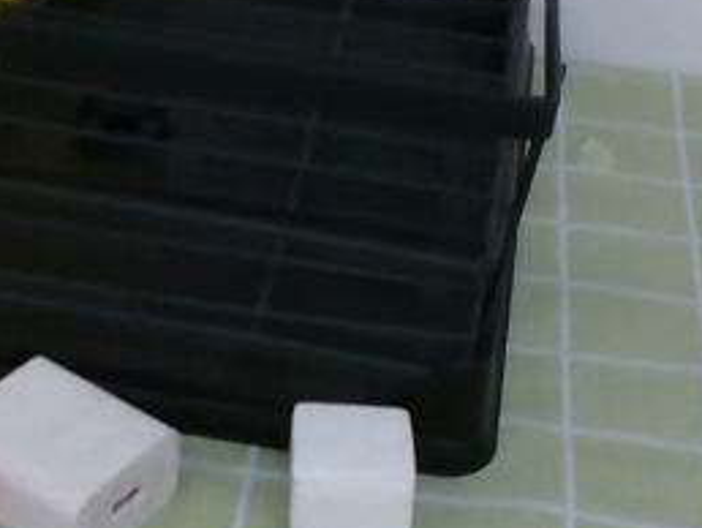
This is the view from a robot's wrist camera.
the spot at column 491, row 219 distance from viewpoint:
597 millimeters.
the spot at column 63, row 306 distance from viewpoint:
515 millimeters.
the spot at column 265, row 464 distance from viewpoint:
510 millimeters.
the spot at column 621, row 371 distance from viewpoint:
579 millimeters.
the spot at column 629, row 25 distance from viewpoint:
761 millimeters.
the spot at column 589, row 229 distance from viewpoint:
649 millimeters.
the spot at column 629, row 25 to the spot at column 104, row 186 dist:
285 millimeters.
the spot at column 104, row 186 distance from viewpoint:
590 millimeters.
